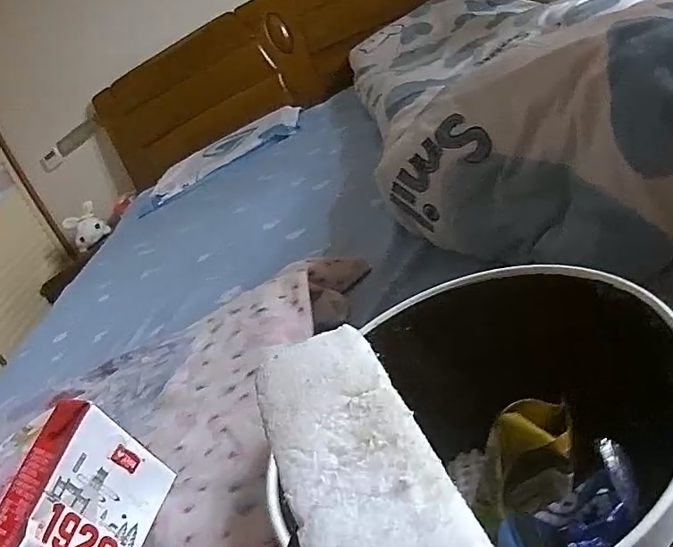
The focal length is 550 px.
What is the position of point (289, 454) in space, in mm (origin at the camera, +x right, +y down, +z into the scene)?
(-10, 34, 102)

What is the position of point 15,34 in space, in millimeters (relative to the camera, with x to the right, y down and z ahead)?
(-1594, -1248, 2203)

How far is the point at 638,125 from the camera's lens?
323mm

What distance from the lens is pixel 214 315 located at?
526 mm

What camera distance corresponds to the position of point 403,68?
4.603 feet

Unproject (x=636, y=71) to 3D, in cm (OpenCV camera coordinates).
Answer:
(20.0, -15.1, 32.7)

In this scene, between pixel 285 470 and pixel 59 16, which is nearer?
pixel 285 470

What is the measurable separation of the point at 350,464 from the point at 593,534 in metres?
0.114

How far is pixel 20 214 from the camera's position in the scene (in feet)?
7.994

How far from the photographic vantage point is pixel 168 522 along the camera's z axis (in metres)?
0.283

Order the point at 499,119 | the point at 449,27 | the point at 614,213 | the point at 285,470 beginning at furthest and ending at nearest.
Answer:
the point at 449,27, the point at 499,119, the point at 614,213, the point at 285,470

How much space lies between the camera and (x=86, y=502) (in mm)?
161

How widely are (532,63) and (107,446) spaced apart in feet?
1.320

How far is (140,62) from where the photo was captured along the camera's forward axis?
2.281 m

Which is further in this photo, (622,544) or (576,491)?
(576,491)

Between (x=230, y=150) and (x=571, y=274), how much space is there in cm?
190.7

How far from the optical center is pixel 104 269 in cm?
156.5

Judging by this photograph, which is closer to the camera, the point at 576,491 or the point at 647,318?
the point at 576,491

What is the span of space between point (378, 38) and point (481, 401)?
192.8 cm

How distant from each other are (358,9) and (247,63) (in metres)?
0.507

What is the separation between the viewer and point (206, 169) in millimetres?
1977

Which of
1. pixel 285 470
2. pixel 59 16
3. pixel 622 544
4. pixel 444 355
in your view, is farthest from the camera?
pixel 59 16

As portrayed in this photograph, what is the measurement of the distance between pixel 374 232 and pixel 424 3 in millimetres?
1722
